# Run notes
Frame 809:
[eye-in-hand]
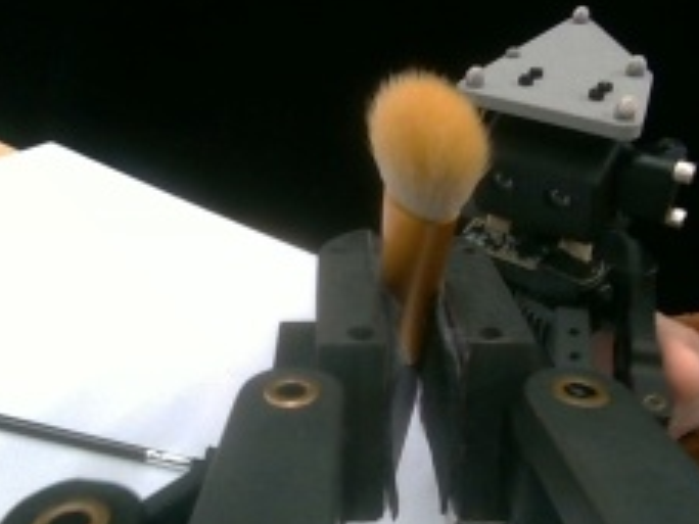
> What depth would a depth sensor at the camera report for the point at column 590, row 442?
6.4 centimeters
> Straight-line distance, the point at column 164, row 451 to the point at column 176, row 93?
94.9 centimeters
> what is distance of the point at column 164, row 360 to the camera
36.5 centimeters
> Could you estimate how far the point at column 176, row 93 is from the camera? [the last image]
115.1 centimeters
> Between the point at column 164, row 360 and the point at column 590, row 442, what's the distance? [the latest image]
32.8 centimeters
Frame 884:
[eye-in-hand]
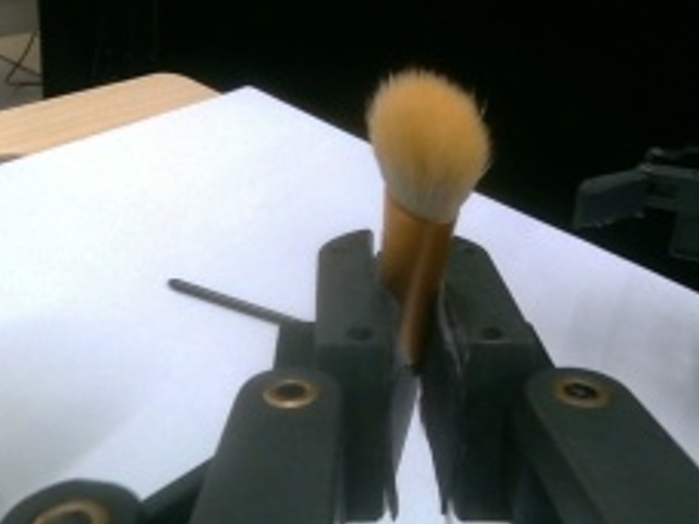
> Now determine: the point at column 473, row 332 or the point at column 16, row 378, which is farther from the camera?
The point at column 16, row 378
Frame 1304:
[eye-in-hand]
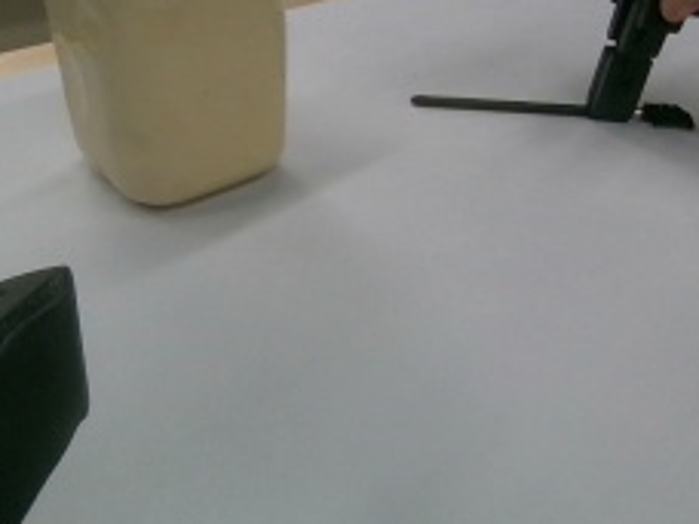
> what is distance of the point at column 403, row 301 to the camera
25.3 centimeters
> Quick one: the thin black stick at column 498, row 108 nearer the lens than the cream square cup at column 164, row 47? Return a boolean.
False
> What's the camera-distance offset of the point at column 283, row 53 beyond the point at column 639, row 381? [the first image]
87.2 centimeters
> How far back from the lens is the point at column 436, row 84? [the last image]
41.9 centimeters
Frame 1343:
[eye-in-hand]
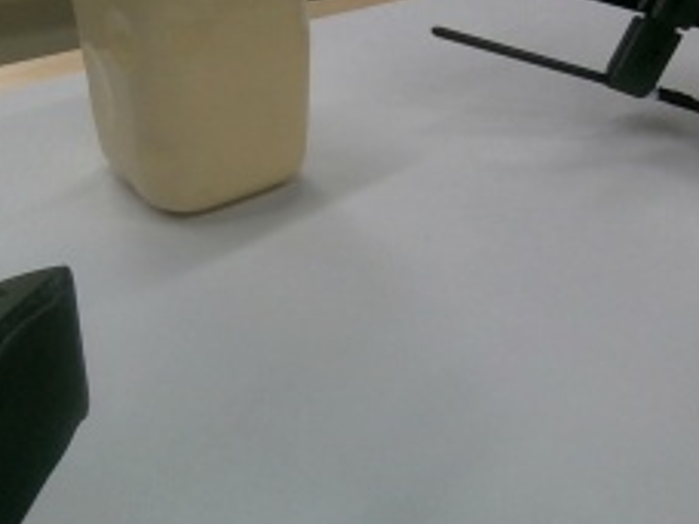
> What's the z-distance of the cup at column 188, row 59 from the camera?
25.0 centimeters
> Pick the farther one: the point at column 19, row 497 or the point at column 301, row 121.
The point at column 301, row 121
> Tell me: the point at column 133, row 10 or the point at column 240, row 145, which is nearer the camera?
The point at column 133, row 10
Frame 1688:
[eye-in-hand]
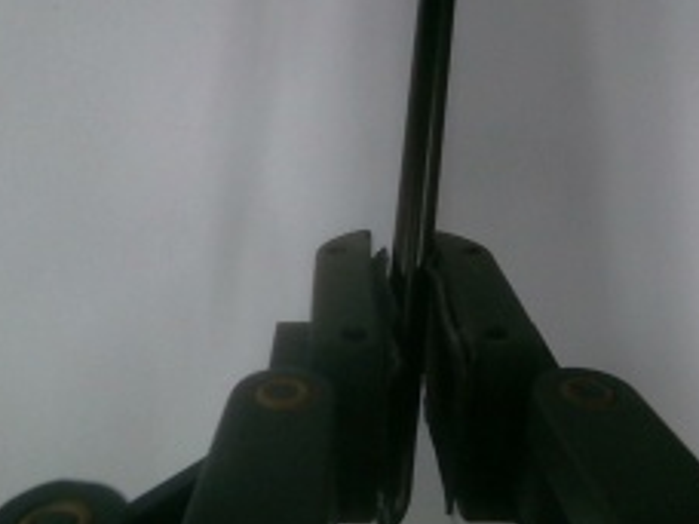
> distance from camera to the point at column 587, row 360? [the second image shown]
41.5 centimeters
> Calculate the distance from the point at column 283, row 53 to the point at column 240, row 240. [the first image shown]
63.3 centimeters
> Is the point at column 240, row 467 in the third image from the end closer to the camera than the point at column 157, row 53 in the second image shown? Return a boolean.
True
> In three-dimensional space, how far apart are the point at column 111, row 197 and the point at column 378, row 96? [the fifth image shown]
6.4 centimeters
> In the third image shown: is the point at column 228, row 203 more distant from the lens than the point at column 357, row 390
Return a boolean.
True
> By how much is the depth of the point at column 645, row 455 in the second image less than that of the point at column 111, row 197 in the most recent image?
8.2 centimeters
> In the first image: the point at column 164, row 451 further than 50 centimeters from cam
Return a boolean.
False
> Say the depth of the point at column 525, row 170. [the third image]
33.7 centimeters
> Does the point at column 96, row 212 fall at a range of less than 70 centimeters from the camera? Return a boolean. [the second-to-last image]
True
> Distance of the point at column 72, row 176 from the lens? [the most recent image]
14.3 centimeters
